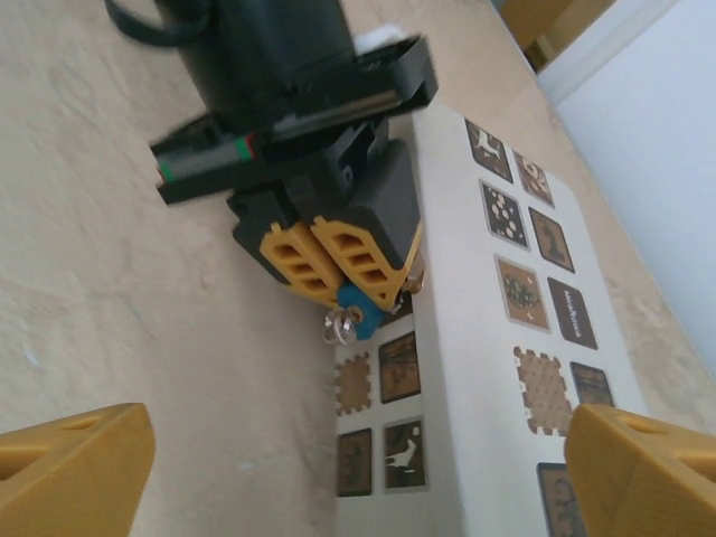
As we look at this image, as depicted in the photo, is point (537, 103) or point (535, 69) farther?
point (535, 69)

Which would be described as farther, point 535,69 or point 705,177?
point 535,69

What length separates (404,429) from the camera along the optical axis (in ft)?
0.620

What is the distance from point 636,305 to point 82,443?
0.543m

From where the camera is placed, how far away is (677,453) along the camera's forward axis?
0.233ft

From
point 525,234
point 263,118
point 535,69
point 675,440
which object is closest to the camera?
point 675,440

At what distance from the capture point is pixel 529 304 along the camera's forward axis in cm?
23.9

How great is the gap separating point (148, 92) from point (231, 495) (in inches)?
10.16

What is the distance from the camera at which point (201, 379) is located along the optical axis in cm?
23.3

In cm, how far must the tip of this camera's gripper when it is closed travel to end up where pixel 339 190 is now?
7.4

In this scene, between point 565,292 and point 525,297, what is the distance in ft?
0.156

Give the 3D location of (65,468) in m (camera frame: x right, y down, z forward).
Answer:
(-0.046, 0.032, 0.069)

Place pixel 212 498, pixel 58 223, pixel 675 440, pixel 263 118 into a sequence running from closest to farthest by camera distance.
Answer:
1. pixel 675 440
2. pixel 263 118
3. pixel 212 498
4. pixel 58 223

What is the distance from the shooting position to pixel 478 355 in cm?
19.5

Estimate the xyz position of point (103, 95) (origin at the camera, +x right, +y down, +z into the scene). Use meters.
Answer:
(-0.162, -0.109, 0.280)

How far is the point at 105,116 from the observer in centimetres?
27.4

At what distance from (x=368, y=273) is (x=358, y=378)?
2.76 inches

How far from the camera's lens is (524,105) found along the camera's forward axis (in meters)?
0.570

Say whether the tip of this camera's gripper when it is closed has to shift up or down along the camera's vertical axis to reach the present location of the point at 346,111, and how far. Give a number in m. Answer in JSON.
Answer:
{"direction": "up", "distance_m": 0.078}

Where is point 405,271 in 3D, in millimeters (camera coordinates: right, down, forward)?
(19, 2, 171)

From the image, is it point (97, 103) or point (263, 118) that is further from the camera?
point (97, 103)

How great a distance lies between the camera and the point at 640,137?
23.72 inches

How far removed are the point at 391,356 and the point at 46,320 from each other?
0.167 m

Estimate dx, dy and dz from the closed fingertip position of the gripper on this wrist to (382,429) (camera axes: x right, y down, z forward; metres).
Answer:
(0.011, 0.041, 0.107)

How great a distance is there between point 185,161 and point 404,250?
3.32 inches

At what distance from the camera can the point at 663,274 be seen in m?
0.598

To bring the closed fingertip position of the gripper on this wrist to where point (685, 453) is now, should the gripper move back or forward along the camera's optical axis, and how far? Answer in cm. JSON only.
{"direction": "back", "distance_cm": 2.2}
